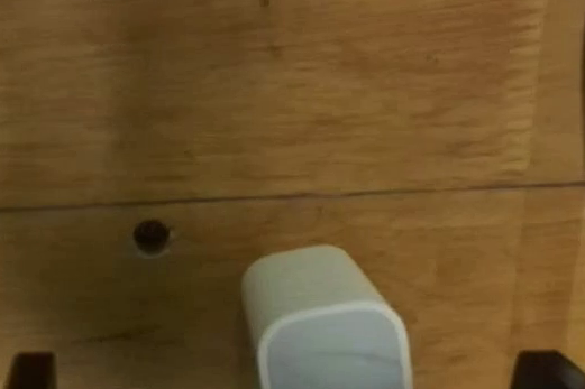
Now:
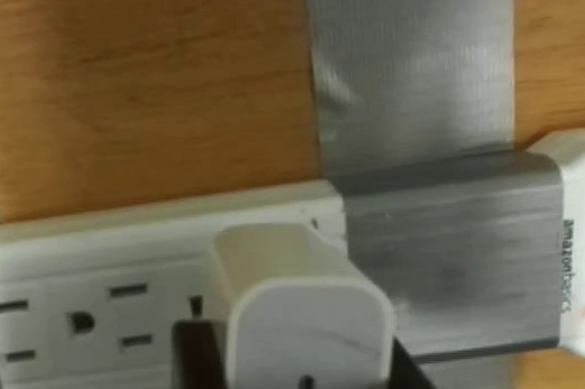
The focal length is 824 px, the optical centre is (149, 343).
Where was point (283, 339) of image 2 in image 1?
out of view
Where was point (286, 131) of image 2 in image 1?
out of view
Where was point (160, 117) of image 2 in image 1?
out of view
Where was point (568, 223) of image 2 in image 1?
out of view
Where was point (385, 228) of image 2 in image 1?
out of view
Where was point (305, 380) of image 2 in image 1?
out of view
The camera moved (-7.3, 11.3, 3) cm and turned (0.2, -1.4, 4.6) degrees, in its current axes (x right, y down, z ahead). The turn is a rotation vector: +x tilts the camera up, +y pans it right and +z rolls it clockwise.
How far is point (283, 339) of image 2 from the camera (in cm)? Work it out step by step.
Same point in image 1: out of view, so can't triangulate
Depth ≈ 14.0 cm
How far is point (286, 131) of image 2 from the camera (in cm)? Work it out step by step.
Same point in image 1: out of view, so can't triangulate
Depth ≈ 20.0 cm
